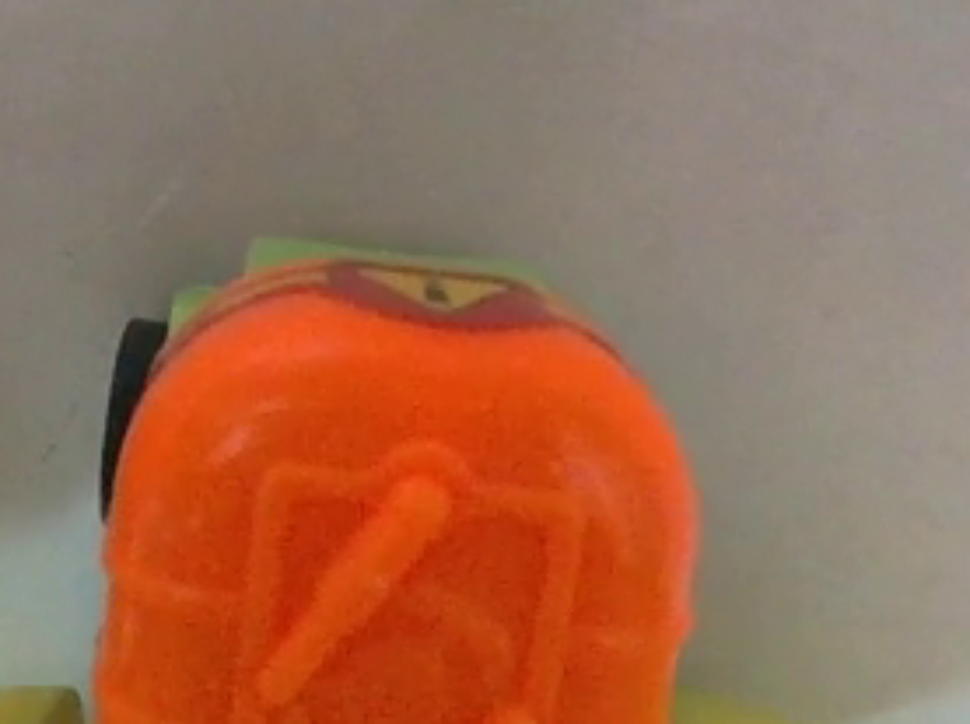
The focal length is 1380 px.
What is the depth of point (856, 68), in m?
0.09
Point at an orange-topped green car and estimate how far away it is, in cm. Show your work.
Position in the image: (397, 494)
Endpoints: (98, 644), (671, 693)
Size in pixels = sqrt((671 - 98)**2 + (693 - 644)**2) = 575 px
Real size ~ 2.4 cm
Distance from the camera = focal length * real size / size in pixels = 1380 * 2.4 / 575 = 5.8 cm
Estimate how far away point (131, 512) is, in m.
0.06
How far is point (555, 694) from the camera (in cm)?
5.6
